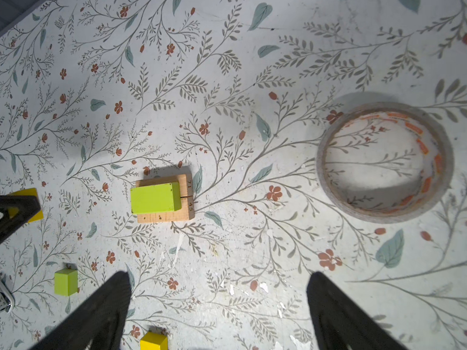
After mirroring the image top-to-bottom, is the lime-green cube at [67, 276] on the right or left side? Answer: left
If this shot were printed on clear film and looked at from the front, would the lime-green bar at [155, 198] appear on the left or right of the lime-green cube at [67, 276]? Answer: right
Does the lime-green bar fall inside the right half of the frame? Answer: no
